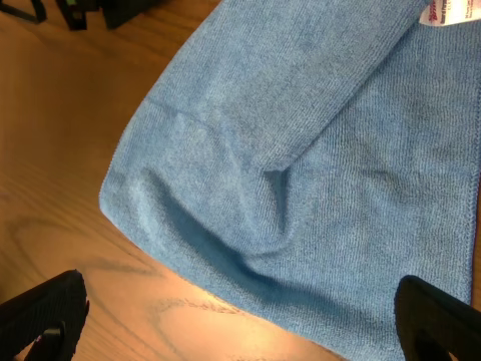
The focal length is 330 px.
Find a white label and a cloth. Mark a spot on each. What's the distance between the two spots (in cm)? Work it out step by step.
White label: pixel (459, 14), depth ≈ 20.3 cm
Cloth: pixel (291, 186), depth ≈ 24.9 cm
Gap across the image ≈ 14.7 cm
Depth gap = 24.9 − 20.3 = 4.6 cm
Straight-line distance = √(gap across the image² + depth gap²) = √(14.7² + 4.6²) = 15.4 cm
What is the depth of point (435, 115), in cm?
21.3
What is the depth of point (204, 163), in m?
0.275
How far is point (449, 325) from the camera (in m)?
0.071
